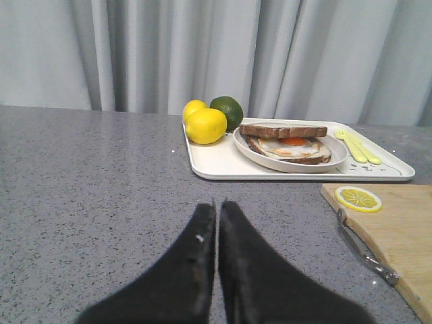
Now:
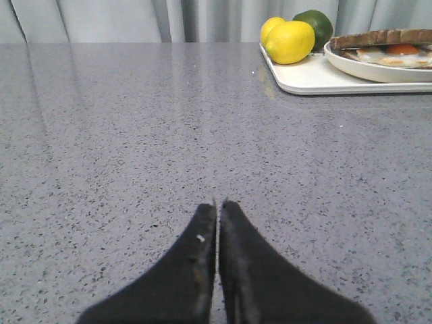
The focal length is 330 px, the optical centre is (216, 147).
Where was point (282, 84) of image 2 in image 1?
[195, 170]
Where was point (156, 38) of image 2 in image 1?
[86, 105]
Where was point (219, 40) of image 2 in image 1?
[148, 110]
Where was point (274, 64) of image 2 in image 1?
[192, 144]
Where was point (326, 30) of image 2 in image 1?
[237, 115]
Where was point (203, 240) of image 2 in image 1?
on the gripper
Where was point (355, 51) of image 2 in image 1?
[257, 139]
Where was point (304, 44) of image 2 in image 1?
[217, 130]
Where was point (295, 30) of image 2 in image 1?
[209, 118]
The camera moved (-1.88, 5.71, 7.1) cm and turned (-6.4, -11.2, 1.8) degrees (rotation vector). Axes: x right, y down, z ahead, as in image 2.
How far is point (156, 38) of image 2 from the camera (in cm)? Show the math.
Same point in image 1: (86, 105)
Lens distortion: small
With the camera's turn undone = (86, 105) rotated by (6.4, 11.2, -1.8) degrees = (153, 73)
Shift in y = 73 - 38 = 35 px
Pixels from centre = 73 - 147 = -74 px
Depth = (focal length · move down - pixels from centre · move ahead) / shift = (330 · 5.71 - (-74) · 7.1) / 35 = (1884.3 - (-525.4)) / 35 = 2409.7 / 35 = 68.8 cm
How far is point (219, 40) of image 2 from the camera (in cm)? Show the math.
Same point in image 1: (148, 110)
Lens distortion: small
With the camera's turn undone = (148, 110) rotated by (6.4, 11.2, -1.8) degrees = (211, 74)
Shift in y = 74 - 40 = 34 px
Pixels from centre = 74 - 147 = -73 px
Depth = (focal length · move down - pixels from centre · move ahead) / shift = (330 · 5.71 - (-73) · 7.1) / 34 = (1884.3 - (-518.3)) / 34 = 2402.6 / 34 = 70.7 cm
